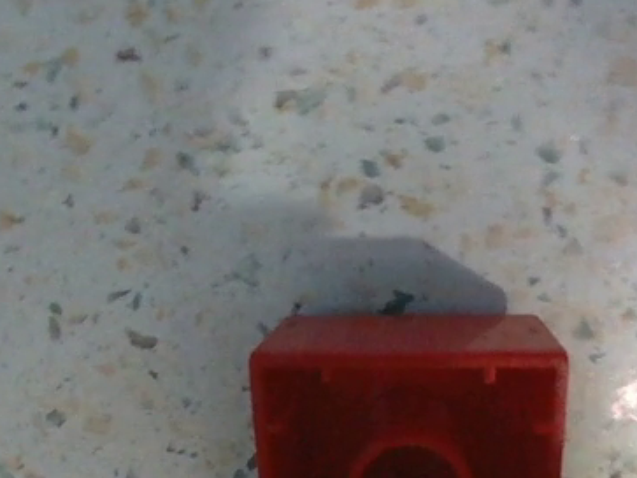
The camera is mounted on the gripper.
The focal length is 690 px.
In camera coordinates, the red brick near x=409, y=463 has a depth of 3.0 inches.
Going straight from the red brick near x=409, y=463 to the counter near x=372, y=57 covers 1.9 inches.
Straight-line distance, the point at x=441, y=95 to the point at x=113, y=167: 1.7 inches.
The counter near x=372, y=57 has a depth from the camera of 3.3 inches.
Going straight from the point at x=179, y=380 to the point at x=506, y=461 covers 1.7 inches.
